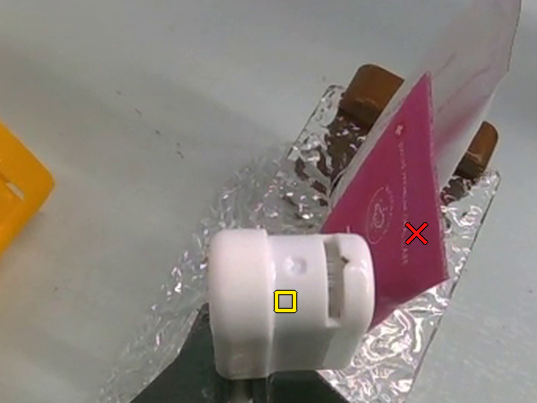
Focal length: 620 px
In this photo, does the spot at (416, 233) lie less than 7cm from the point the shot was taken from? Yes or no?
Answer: No.
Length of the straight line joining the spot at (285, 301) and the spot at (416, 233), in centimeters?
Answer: 5.2
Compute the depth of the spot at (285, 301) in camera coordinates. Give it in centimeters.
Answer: 8.1
